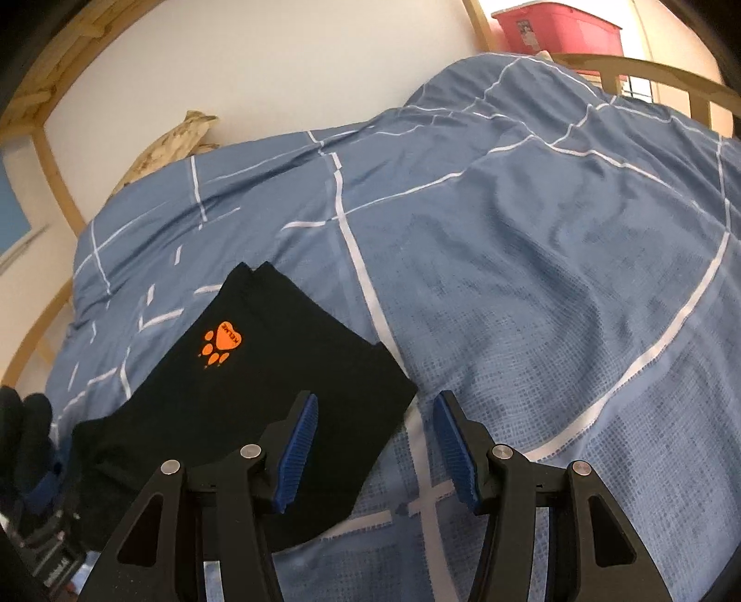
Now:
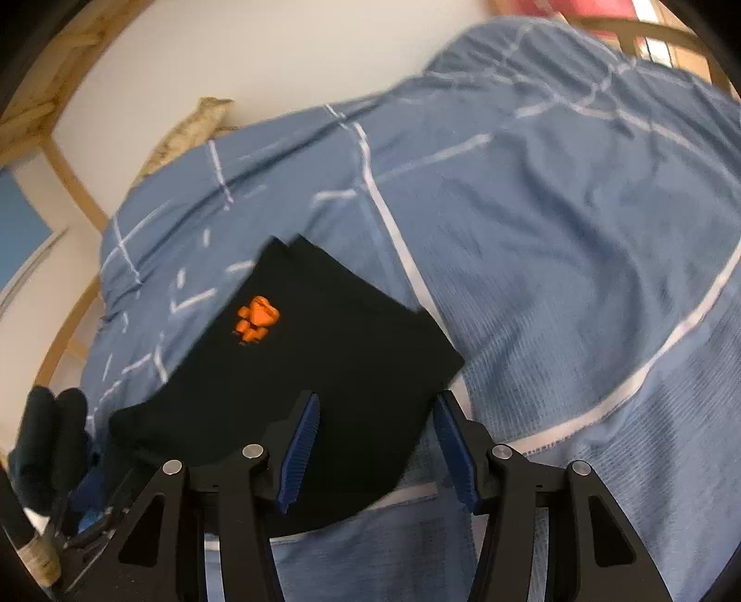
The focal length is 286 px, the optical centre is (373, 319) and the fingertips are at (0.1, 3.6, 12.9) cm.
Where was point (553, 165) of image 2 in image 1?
[521, 203]
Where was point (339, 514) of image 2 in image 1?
[296, 538]
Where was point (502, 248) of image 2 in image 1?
[464, 286]
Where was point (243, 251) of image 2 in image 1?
[213, 274]
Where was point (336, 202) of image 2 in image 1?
[306, 232]
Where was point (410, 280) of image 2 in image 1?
[371, 314]
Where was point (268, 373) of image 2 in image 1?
[229, 397]
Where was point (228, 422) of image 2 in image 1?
[188, 442]
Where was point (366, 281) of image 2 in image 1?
[328, 313]
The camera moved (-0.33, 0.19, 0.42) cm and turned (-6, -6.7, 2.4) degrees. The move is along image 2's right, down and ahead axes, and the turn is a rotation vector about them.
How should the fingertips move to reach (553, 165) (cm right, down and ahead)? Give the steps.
In image 1: (521, 203)
Lens distortion: too large to triangulate
Depth ~ 17.7 cm
Right of the camera ~ 14.9 cm
Down from the camera ~ -12.8 cm
Offset = (right, down, depth) - fingertips = (14.9, -12.8, 17.7) - (0.1, 3.6, 12.9) = (14.8, -16.4, 4.8) cm
If I closed now, would that point be between the fingertips? no
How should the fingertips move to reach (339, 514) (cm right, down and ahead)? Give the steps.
In image 1: (296, 538)
Lens distortion: too large to triangulate
Depth ~ 10.3 cm
Right of the camera ~ -1.5 cm
Down from the camera ~ 8.5 cm
Offset = (right, down, depth) - fingertips = (-1.5, 8.5, 10.3) - (0.1, 3.6, 12.9) = (-1.6, 4.9, -2.6) cm
If I closed now, would that point be between the fingertips? no
